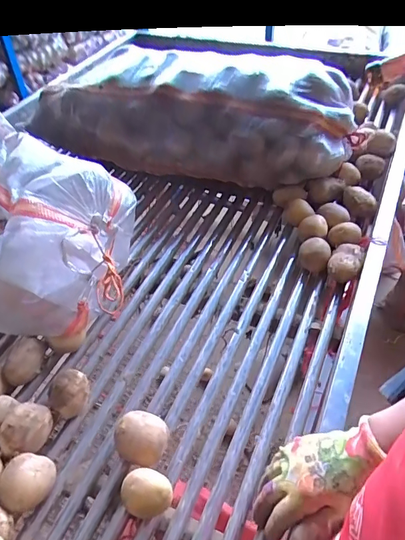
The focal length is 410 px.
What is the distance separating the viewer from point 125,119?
849 mm

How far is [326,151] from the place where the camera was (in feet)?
2.590

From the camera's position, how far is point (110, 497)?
48.7cm

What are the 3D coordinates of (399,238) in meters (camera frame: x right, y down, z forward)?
(0.770, -0.124, 1.612)

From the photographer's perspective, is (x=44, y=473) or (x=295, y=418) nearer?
(x=44, y=473)

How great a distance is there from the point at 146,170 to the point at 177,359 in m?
0.471

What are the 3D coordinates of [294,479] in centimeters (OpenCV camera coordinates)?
(9.3, 21.3, 41.9)

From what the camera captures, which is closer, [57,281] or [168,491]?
[168,491]

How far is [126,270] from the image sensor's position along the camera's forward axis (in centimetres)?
75.0

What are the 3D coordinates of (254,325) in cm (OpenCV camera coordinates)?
(8.7, 9.3, 68.8)

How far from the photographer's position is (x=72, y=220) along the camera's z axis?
611 millimetres

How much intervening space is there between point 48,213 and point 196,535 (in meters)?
0.463

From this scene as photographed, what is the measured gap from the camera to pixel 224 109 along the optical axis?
77.5 centimetres

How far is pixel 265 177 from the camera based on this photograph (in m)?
0.828

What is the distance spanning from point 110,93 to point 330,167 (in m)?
0.474

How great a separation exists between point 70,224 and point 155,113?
0.345 metres

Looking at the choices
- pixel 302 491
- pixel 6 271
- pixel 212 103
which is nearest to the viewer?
pixel 302 491

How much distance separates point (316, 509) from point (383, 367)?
4.446 feet

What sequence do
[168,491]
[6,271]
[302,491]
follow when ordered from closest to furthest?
[302,491] → [168,491] → [6,271]

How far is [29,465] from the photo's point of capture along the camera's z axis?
48.7 centimetres

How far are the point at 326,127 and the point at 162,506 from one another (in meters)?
0.684

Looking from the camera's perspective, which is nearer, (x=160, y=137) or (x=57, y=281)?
(x=57, y=281)

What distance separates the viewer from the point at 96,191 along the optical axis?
637 mm
